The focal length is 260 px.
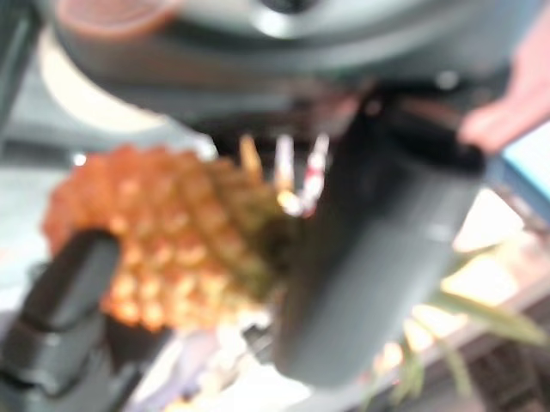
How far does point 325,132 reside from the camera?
78 millimetres

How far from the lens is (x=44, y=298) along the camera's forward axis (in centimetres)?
8.9

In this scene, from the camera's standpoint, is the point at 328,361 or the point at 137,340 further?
the point at 137,340

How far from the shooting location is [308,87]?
0.173 ft

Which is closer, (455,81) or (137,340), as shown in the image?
(455,81)

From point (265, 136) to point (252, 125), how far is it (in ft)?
0.041

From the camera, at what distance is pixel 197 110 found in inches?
2.44

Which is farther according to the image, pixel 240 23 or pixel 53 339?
pixel 53 339

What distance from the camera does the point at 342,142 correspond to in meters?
0.061

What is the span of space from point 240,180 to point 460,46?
0.078 m

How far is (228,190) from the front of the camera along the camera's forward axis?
99 mm

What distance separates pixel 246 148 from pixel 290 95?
8.3cm

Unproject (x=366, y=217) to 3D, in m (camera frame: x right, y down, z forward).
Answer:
(0.016, 0.000, 0.053)

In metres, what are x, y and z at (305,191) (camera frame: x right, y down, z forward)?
(0.012, -0.017, 0.178)

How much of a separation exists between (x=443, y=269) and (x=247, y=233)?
2.41 inches

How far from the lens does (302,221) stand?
0.097m

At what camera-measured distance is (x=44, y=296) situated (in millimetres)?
89

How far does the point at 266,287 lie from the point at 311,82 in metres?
0.070

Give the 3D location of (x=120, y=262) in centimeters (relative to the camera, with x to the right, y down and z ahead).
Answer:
(-6.4, 1.7, 9.9)

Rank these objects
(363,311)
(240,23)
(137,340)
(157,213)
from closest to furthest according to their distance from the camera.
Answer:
(240,23) < (363,311) < (157,213) < (137,340)

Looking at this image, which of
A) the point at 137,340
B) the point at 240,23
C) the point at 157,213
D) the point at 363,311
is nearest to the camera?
the point at 240,23

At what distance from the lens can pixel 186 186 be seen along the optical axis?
0.097 m

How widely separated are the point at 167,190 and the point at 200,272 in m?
0.033
